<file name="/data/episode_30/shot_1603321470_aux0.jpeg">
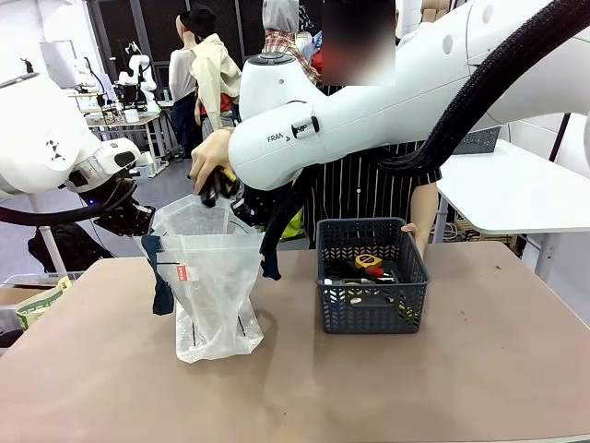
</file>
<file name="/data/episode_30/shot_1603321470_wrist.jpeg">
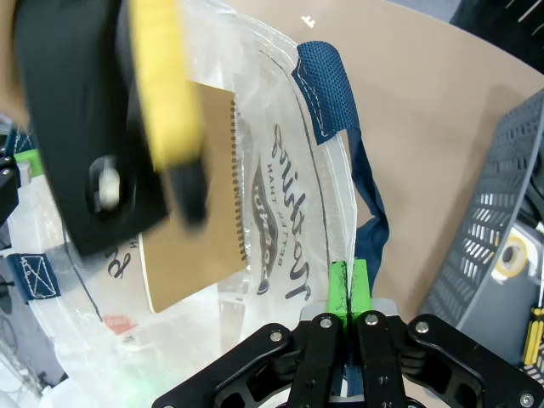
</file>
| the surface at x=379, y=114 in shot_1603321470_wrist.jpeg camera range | 36 cm |
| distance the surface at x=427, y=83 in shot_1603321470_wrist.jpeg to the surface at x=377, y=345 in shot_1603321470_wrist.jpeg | 38 cm |
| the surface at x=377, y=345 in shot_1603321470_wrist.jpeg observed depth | 8 cm |
